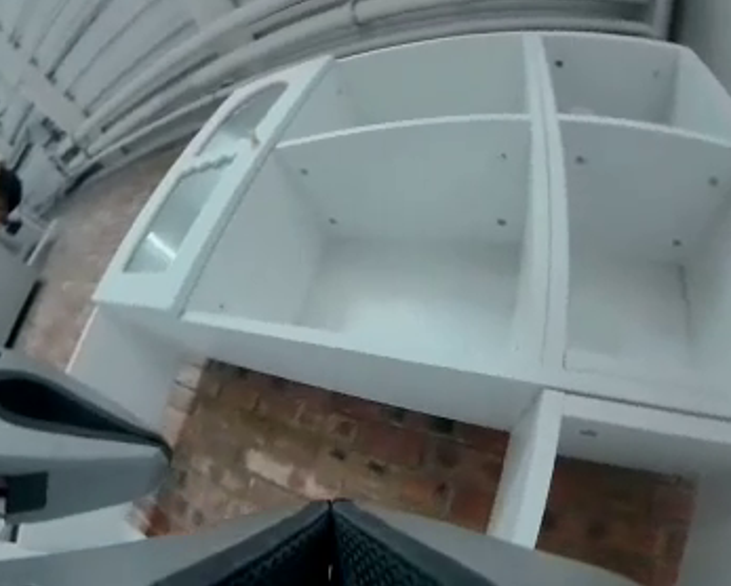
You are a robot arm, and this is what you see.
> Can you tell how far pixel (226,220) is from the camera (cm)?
41.5 cm
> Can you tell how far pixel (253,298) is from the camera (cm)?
50.7 cm
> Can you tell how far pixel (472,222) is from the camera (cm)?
54.3 cm
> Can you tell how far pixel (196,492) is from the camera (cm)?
59.4 cm
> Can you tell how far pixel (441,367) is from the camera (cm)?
25.8 cm
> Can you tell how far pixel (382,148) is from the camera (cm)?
45.1 cm
